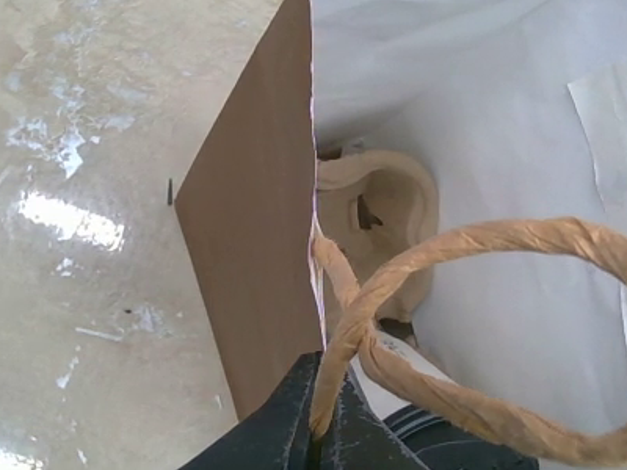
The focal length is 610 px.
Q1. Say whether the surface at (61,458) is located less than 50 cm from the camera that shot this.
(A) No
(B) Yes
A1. (B)

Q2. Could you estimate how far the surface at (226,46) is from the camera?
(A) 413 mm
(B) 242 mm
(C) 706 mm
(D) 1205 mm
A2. (A)

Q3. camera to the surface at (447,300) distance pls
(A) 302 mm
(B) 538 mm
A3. (A)

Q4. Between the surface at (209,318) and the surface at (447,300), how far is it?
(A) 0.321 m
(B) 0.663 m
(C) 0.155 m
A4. (C)

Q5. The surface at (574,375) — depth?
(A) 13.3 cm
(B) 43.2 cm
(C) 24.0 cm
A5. (C)

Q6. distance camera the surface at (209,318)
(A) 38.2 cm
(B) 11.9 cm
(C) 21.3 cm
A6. (A)

